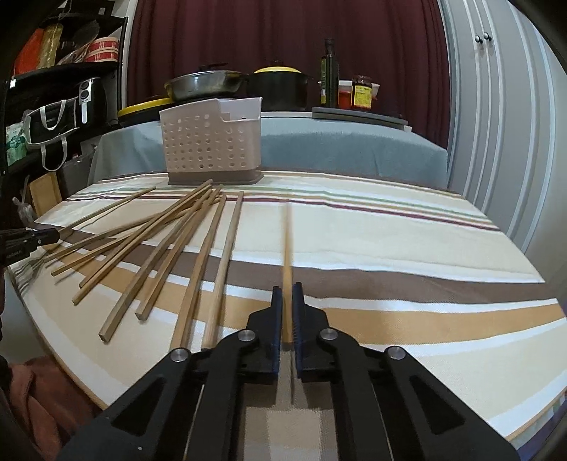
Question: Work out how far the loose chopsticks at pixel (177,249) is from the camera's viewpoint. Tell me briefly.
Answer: The depth of the loose chopsticks at pixel (177,249) is 177 mm.

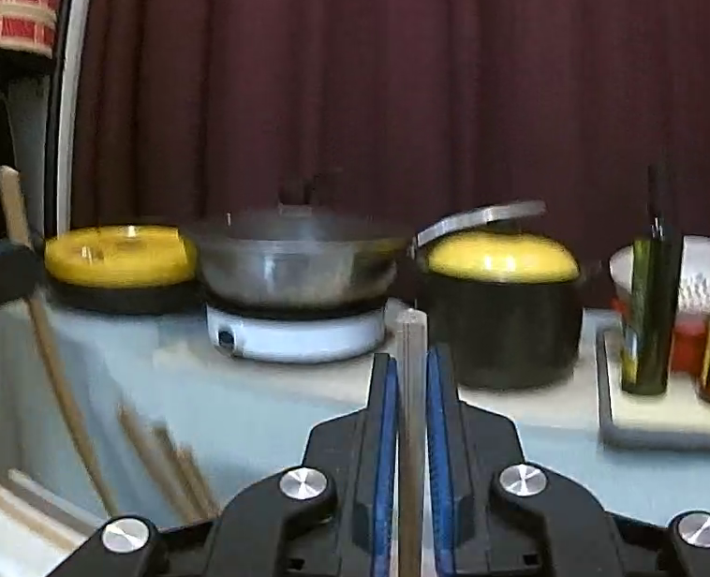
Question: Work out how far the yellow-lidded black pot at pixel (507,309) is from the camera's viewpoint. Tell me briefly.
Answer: The depth of the yellow-lidded black pot at pixel (507,309) is 646 mm.

